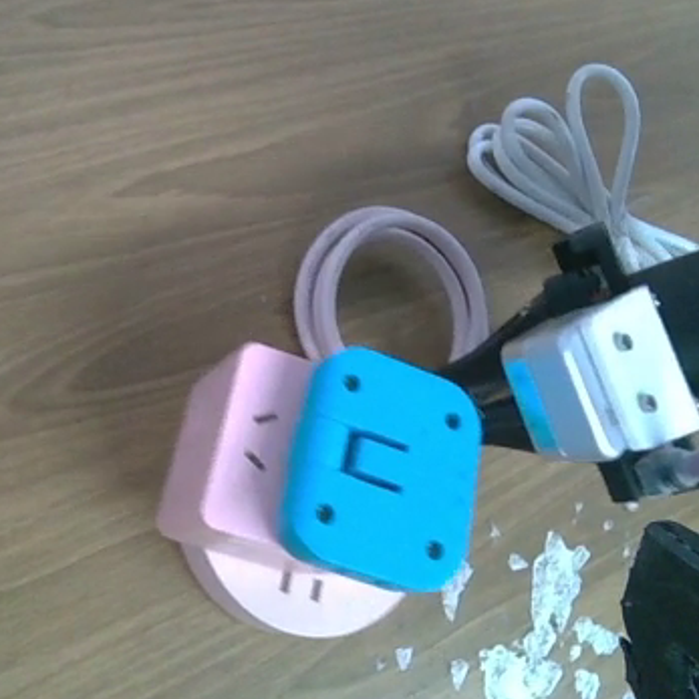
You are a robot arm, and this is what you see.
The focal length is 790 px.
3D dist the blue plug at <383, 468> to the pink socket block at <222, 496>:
5 centimetres
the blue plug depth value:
23 centimetres
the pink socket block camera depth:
23 centimetres
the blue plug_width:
6 centimetres
